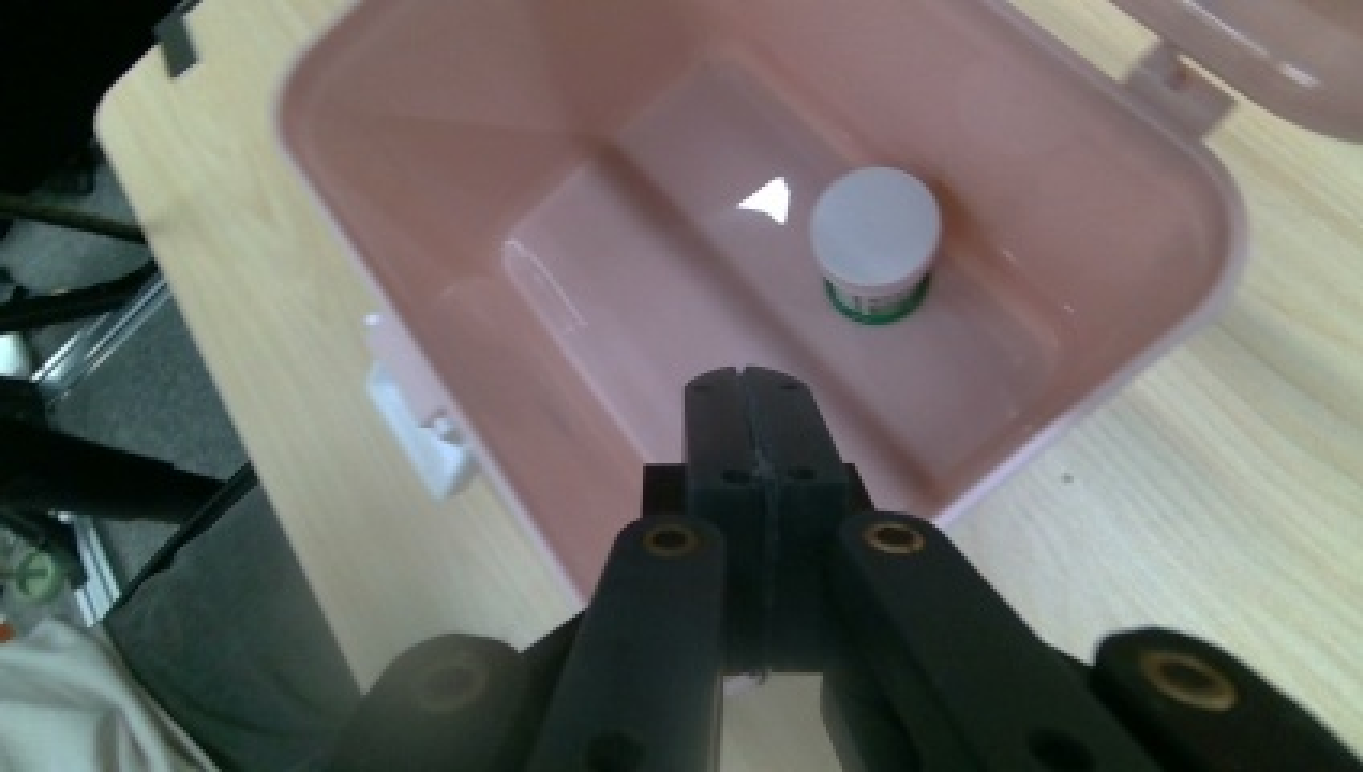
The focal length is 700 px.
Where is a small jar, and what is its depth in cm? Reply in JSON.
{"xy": [872, 246], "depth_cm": 21.9}
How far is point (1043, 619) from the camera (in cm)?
24.0
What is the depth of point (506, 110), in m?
0.272
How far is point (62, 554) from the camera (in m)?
1.215
